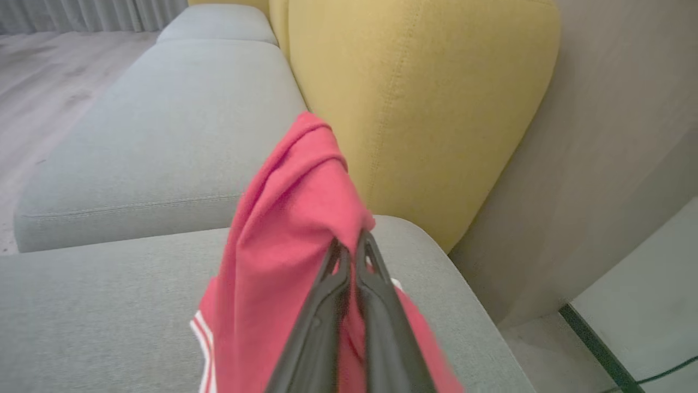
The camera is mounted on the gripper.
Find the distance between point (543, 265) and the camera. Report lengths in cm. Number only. 52.5
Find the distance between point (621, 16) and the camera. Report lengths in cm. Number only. 33.6
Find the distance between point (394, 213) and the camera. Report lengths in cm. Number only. 52.3
